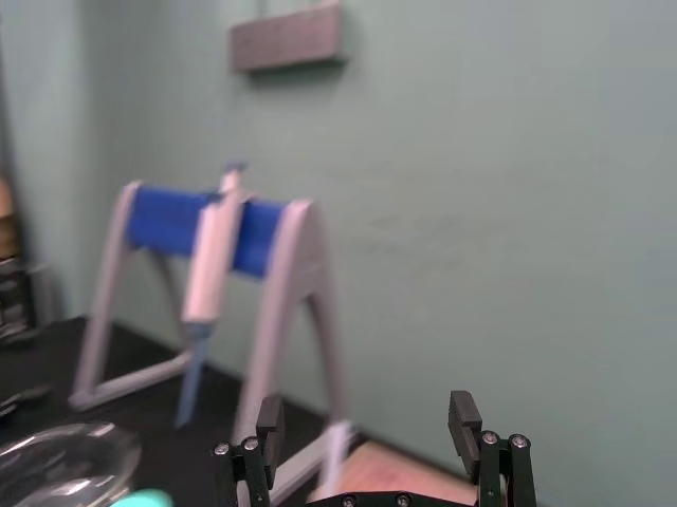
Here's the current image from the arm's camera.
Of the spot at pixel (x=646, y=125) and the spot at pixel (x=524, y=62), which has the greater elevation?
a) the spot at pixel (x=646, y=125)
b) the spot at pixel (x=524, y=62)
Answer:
b) the spot at pixel (x=524, y=62)
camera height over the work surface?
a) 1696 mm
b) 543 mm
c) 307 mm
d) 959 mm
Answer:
c) 307 mm
